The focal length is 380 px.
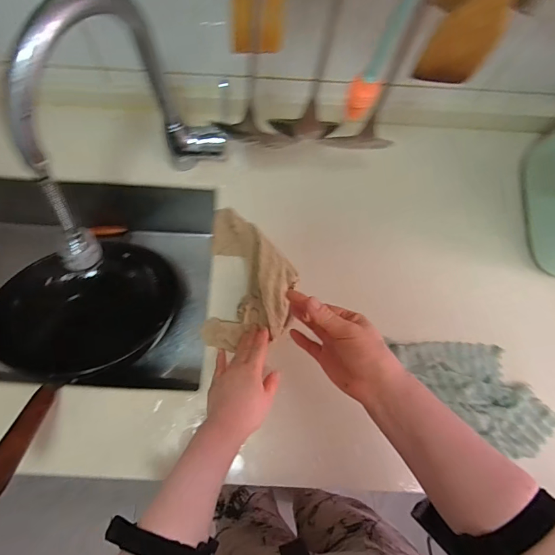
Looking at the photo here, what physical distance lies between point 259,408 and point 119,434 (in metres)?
0.224

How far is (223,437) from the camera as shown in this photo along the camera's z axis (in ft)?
1.406

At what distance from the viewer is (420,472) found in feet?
1.182

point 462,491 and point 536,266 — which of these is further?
point 536,266

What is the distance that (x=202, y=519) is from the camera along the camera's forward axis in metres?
0.367

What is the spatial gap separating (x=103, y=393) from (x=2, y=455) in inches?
5.99

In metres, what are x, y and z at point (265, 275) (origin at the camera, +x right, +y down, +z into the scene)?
(-0.020, -0.002, 0.564)

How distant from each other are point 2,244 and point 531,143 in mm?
1169

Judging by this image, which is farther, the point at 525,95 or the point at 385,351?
the point at 525,95

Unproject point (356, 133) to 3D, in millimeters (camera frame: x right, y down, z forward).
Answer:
(83, -154, 419)

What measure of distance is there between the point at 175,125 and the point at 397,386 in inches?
17.87

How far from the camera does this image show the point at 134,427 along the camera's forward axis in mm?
532

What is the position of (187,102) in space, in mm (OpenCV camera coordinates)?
(-144, -276, 591)

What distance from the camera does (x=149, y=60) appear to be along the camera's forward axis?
16.61 inches

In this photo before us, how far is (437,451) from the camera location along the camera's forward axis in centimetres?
34.7

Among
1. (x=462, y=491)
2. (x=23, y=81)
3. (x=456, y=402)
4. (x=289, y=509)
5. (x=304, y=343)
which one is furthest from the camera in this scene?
(x=289, y=509)

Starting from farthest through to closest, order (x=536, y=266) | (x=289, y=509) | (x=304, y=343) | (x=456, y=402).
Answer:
1. (x=289, y=509)
2. (x=536, y=266)
3. (x=456, y=402)
4. (x=304, y=343)

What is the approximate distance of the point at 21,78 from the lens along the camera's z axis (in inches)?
11.42

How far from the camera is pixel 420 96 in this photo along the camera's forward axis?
66.2cm

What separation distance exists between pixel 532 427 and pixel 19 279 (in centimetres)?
87.6

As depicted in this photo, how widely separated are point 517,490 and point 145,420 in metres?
0.448

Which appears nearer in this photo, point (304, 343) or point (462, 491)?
point (462, 491)

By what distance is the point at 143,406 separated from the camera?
1.775 ft
